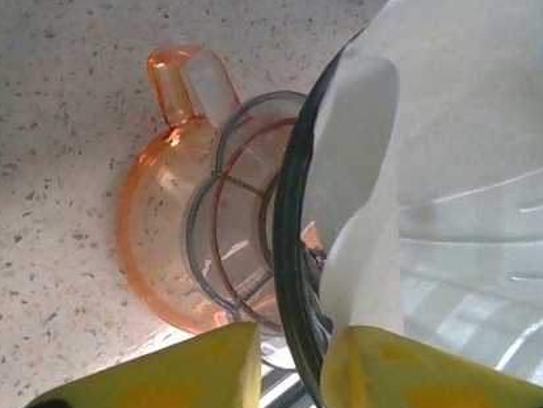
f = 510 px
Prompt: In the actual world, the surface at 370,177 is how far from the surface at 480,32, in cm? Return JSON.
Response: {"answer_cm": 4.8}

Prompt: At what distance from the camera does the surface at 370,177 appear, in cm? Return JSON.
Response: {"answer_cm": 8.7}

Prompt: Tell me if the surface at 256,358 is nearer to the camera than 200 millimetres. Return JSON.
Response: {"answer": true}

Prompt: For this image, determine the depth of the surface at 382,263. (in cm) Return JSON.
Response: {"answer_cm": 9.2}

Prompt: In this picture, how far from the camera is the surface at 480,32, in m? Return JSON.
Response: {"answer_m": 0.107}

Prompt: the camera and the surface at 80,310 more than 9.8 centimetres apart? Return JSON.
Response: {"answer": true}

